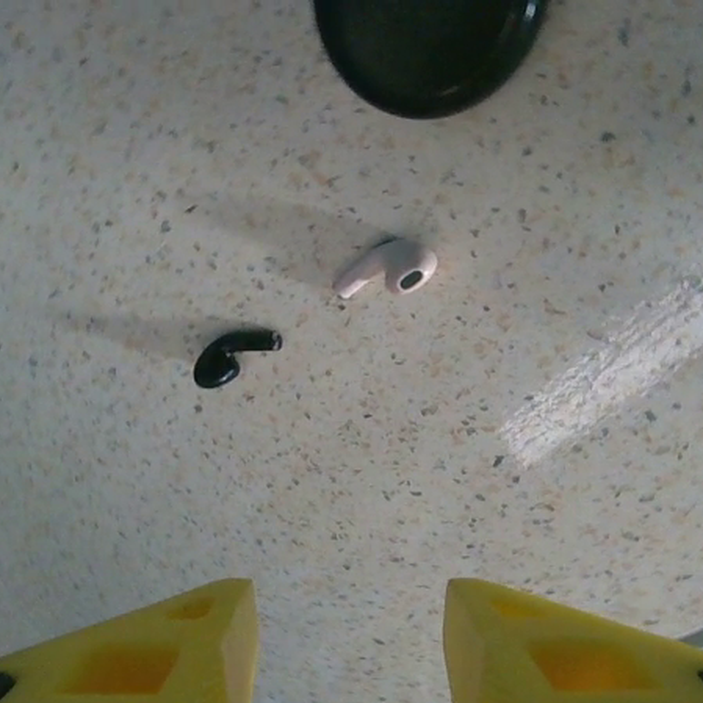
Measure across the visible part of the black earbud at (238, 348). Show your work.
True size ≈ 3.1 cm
Edges: (194, 378), (270, 328)
Size in pixels = √((270 - 194)² + (378 - 328)²) = 91 px
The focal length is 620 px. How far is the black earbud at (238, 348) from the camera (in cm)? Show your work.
Depth = focal length · true size / size in pixels = 620 · 3.1 / 91 = 21.1 cm
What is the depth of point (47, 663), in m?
0.066
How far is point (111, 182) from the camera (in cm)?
18.9
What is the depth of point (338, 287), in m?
0.179
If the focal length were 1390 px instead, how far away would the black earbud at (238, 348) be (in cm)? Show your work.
Depth = focal length · true size / size in pixels = 1390 · 3.1 / 91 = 47.4 cm
